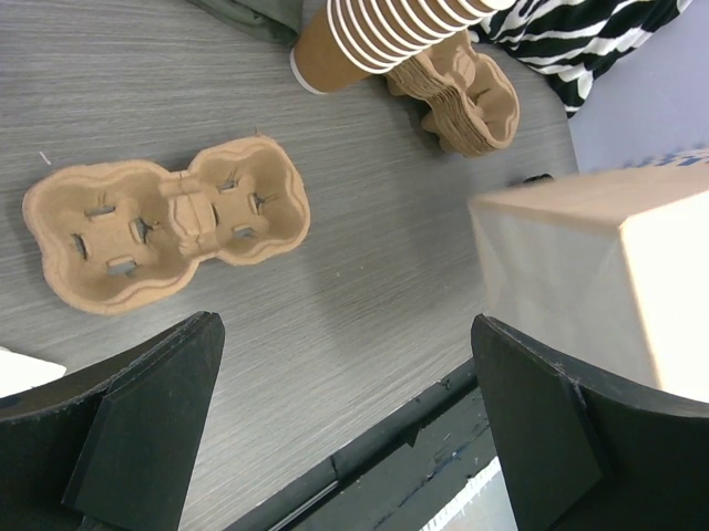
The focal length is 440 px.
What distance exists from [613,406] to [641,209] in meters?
0.199

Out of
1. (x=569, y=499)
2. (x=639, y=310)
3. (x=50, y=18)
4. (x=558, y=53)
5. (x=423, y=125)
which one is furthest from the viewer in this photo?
(x=558, y=53)

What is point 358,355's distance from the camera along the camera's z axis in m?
0.481

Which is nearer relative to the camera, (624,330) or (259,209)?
(624,330)

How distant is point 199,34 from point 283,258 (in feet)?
0.725

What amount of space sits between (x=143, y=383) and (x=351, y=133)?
44.9 centimetres

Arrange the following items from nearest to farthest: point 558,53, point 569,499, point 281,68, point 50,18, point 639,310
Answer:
point 569,499
point 639,310
point 50,18
point 281,68
point 558,53

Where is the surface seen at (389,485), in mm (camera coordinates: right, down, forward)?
(38, 246, 489)

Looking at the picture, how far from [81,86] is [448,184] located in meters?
0.433

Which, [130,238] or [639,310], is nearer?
[639,310]

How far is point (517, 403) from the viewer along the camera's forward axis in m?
0.109

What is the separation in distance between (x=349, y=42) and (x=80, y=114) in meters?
0.226

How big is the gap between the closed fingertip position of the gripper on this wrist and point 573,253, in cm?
17.6

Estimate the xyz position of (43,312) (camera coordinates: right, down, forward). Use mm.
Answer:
(-224, 32, 309)

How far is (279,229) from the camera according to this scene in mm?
401

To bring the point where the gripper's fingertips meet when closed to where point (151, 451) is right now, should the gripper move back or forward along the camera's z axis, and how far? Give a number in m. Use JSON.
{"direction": "back", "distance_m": 0.053}

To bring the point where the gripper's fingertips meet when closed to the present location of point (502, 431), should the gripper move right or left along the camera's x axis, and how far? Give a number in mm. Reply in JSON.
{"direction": "right", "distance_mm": 44}

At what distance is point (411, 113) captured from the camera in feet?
1.856

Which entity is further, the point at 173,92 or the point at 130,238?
the point at 173,92

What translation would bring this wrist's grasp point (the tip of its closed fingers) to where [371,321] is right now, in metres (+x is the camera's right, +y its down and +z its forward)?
(0.022, 0.043, 0.347)

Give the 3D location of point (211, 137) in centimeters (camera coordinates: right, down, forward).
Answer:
(-13.2, -11.9, 39.7)

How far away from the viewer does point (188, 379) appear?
0.118 meters

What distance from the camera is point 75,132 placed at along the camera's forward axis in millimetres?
331

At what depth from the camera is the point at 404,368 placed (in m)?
0.522

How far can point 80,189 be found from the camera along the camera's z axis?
0.295 m

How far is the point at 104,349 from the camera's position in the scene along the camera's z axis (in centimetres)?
33.1

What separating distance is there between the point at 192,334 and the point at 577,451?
0.098 meters
